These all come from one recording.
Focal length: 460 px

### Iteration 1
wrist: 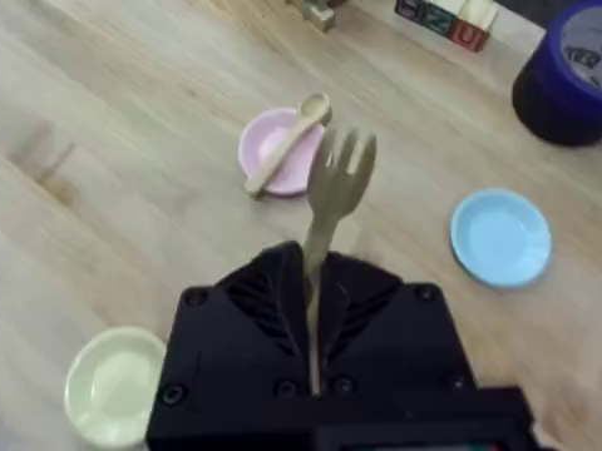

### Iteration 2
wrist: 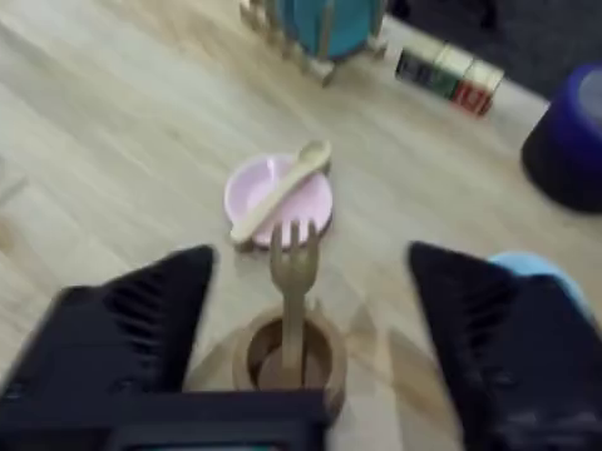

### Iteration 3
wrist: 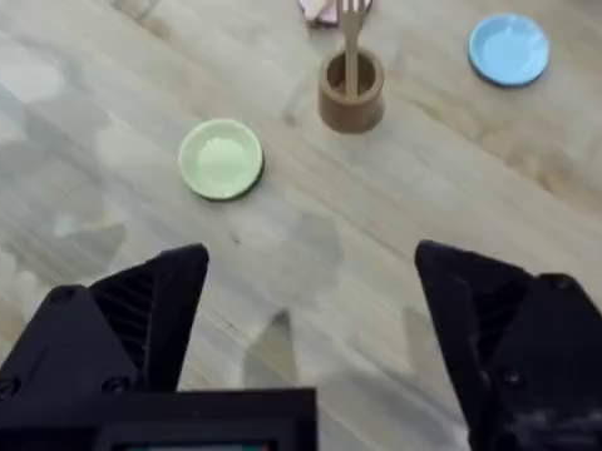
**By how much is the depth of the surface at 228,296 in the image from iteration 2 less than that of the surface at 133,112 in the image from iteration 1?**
10.5 cm

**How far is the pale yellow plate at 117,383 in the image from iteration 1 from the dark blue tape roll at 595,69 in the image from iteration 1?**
47.1 cm

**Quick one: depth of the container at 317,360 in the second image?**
25.2 cm

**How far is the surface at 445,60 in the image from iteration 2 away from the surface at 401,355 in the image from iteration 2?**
26.1 cm

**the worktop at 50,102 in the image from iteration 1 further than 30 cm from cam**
yes

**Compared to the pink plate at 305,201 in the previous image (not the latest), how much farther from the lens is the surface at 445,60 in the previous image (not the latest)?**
6.0 cm

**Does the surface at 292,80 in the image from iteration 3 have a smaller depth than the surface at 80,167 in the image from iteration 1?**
no

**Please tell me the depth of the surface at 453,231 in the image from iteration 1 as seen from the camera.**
36.5 cm

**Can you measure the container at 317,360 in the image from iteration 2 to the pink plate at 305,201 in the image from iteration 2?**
12.9 cm

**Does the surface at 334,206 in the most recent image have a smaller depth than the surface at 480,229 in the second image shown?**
no

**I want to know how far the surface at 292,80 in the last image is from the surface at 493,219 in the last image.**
23.8 cm

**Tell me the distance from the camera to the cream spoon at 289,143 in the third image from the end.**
38.7 cm

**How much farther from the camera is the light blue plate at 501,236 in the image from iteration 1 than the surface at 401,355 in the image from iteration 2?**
7.5 cm

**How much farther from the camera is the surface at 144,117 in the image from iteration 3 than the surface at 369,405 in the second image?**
18.0 cm

